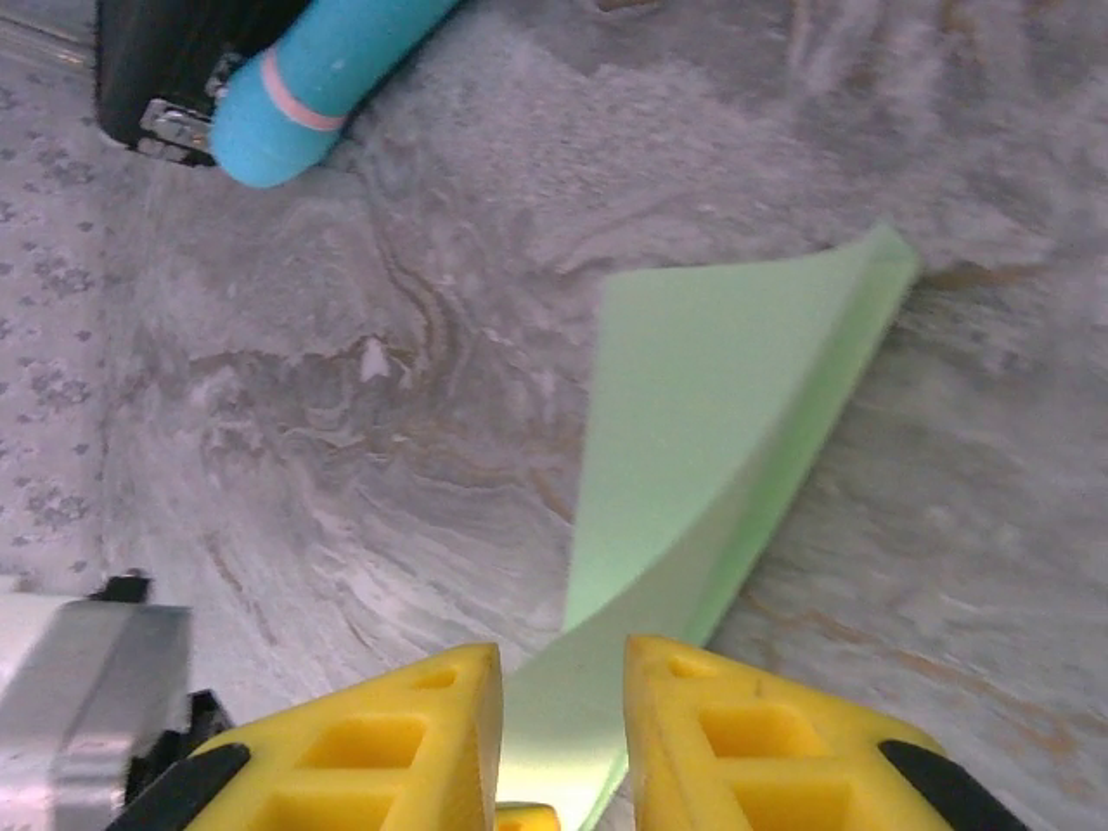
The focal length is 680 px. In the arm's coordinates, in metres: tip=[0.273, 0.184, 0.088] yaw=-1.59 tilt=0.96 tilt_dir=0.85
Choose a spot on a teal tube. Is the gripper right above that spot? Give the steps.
Teal tube: at (286, 104)
Going straight down, the gripper lands at: (814, 607)
Error right in the picture ≈ -0.185 m
Error up in the picture ≈ 0.181 m
Picture right, in the arm's axes = (cos(yaw), sin(yaw)) = (cos(-1.59), sin(-1.59)) = (-0.019, -1.000)
Picture up, in the arm's axes = (-sin(yaw), cos(yaw)) = (1.000, -0.019)
Move = error right × picture right + error up × picture up = -0.185 × (-0.019, -1.000) + 0.181 × (1.000, -0.019) = (0.185, 0.182) m
Goal = tip + move = (0.273, 0.184) + (0.185, 0.182) = (0.458, 0.366) m
Distance to move = √(0.185² + 0.182²) = 0.260 m
Lined up (within 0.02 m)? 0.260 ≥ 0.02, so no
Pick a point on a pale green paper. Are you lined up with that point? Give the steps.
Pale green paper: at (729, 364)
Going straight down, the gripper lands at: (814, 607)
Error right in the picture ≈ -0.015 m
Error up in the picture ≈ 0.055 m
Picture right, in the arm's axes = (cos(yaw), sin(yaw)) = (cos(-1.59), sin(-1.59)) = (-0.019, -1.000)
Picture up, in the arm's axes = (-sin(yaw), cos(yaw)) = (1.000, -0.019)
Move = error right × picture right + error up × picture up = -0.015 × (-0.019, -1.000) + 0.055 × (1.000, -0.019) = (0.055, 0.014) m
Goal = tip + move = (0.273, 0.184) + (0.055, 0.014) = (0.328, 0.198) m
Distance to move = √(0.055² + 0.014²) = 0.057 m
Lined up (within 0.02 m)? 0.057 ≥ 0.02, so no
